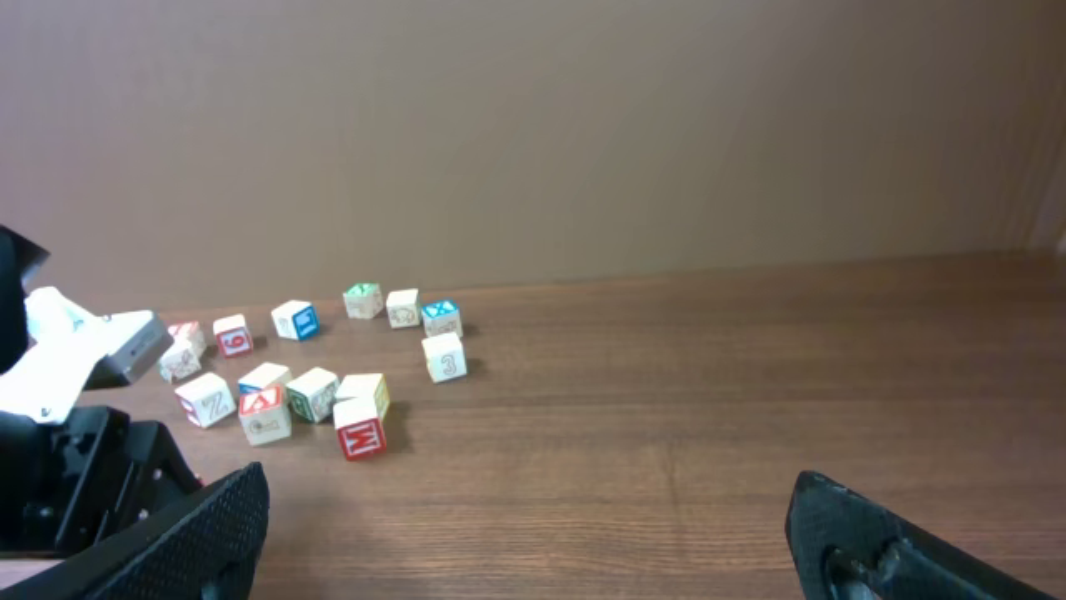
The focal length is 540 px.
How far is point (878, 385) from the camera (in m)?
0.40
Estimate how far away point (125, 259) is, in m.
0.65
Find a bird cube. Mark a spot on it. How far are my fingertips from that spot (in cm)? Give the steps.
Where the fingertips would meet: pixel (526, 497), depth ~ 9.5 cm
Bird cube: pixel (264, 415), depth ~ 40.3 cm
Forward = object depth - fingertip depth = 40.3 - 9.5 = 30.8 cm
Right of the fingertips ~ -19.7 cm
Down from the fingertips ~ 5.3 cm
Total distance = sqrt(forward**2 + right**2 + down**2) = sqrt(30.8**2 + (-19.7)**2 + 5.3**2) = 36.9 cm
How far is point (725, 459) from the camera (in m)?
0.35
